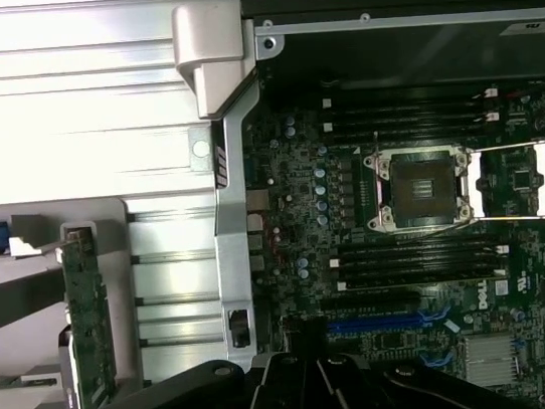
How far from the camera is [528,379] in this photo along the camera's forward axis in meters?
0.35

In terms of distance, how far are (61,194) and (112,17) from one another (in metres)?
0.17

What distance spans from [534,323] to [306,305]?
21.0 centimetres

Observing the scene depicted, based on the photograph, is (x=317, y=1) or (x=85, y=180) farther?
(x=85, y=180)

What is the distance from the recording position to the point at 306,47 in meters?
0.23

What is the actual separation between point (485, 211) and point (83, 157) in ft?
1.19

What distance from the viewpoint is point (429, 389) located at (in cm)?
9.2

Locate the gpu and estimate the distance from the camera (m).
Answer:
[89,317], 0.313 m

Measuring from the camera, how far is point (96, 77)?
1.211 feet

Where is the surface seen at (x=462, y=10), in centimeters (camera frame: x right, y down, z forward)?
(9.8, -10.0, 20.3)

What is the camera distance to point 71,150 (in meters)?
0.37

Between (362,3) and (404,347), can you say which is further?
(404,347)

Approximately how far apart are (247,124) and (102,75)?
20.9cm

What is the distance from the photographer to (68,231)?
0.33 meters

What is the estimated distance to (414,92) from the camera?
13.66 inches

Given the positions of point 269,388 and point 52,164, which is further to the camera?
point 52,164

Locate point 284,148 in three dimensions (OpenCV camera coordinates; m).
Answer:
(0.010, -0.049, 0.351)

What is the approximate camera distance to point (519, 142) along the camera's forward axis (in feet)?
1.14

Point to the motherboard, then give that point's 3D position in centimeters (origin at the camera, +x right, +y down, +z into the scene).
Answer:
(524, 270), at (22.9, 6.0, 35.0)
